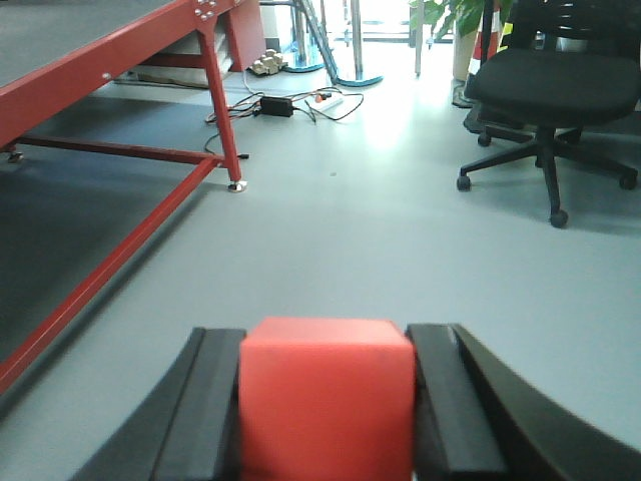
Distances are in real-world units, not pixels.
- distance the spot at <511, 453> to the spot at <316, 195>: 1.90m
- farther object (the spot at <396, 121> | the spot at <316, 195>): The spot at <396, 121>
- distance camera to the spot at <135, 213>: 1.97m
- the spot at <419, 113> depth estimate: 2.46m
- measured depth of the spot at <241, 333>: 0.10m
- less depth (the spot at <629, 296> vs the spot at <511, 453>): The spot at <511, 453>
